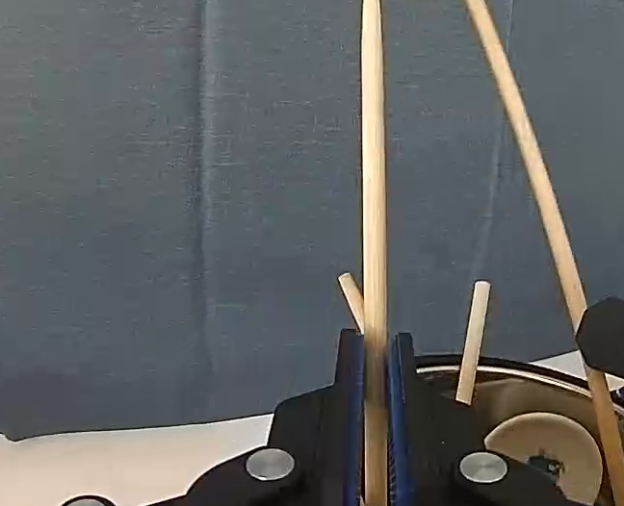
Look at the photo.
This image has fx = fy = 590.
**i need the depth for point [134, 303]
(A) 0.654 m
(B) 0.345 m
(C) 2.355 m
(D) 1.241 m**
(B)

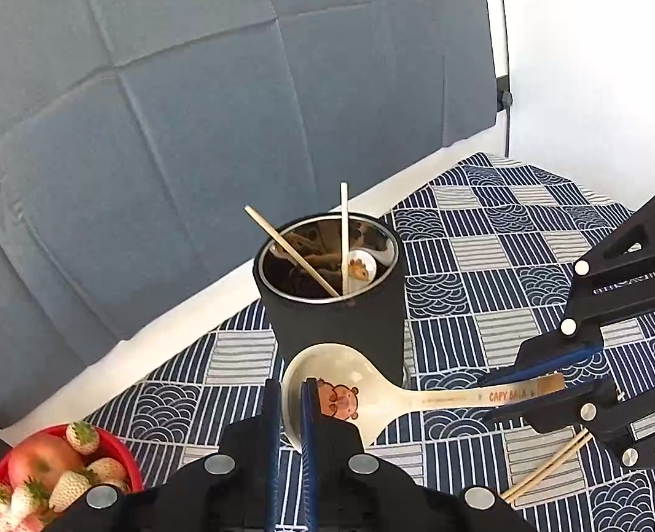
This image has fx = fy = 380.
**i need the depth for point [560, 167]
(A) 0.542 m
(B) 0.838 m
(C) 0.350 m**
(B)

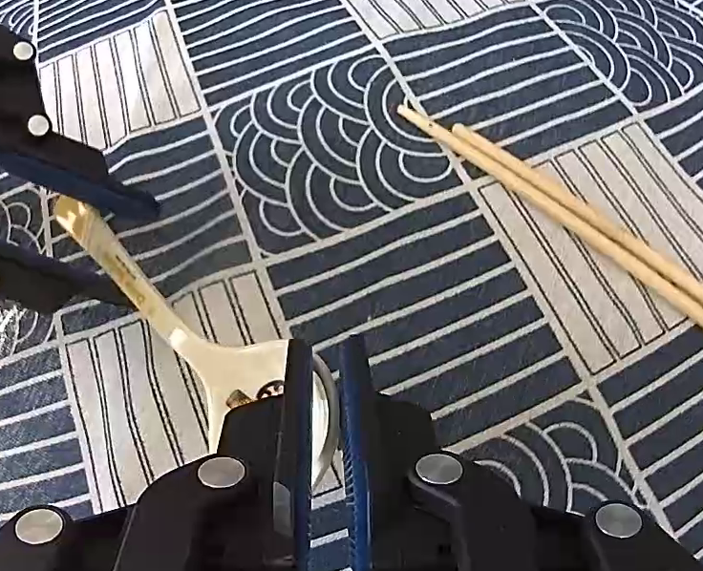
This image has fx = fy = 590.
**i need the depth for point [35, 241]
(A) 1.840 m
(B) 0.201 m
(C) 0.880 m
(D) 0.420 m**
(B)

